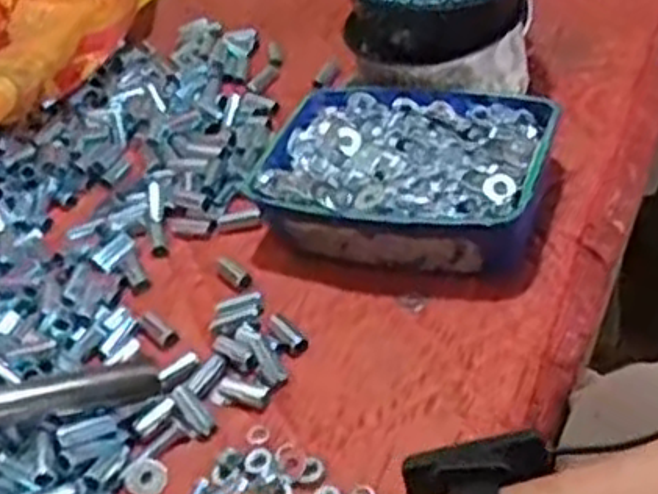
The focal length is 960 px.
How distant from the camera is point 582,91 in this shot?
79.4 cm

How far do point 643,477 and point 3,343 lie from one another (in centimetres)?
44.0

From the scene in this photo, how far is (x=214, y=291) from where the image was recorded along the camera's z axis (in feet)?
2.296

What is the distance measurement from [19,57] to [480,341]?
44.8 centimetres

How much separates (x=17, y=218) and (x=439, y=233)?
0.360 m

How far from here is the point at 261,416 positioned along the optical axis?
2.007 feet

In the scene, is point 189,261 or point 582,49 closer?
point 189,261

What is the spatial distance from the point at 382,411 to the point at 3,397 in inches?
8.82

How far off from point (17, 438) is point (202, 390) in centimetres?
11.4

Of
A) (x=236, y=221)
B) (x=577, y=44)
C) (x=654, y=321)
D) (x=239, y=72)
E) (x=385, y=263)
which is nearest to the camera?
(x=385, y=263)

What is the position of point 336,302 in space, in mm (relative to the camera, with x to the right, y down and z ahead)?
(6, 38, 673)

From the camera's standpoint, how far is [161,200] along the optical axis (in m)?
0.770

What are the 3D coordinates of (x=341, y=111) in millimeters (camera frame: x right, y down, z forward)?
(10, -104, 735)

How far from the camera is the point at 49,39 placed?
2.680 feet

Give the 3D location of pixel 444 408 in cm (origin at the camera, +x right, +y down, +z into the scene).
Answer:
(7.0, 9.8, 58.7)

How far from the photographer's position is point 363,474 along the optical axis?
22.33 inches

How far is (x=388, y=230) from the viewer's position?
64.0 cm

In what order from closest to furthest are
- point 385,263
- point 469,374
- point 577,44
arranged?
point 469,374, point 385,263, point 577,44

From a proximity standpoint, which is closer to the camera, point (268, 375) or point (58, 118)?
point (268, 375)

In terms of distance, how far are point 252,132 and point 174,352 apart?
0.233 metres

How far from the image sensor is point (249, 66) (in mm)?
924

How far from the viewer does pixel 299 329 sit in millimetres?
657

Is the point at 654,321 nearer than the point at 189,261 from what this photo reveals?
No
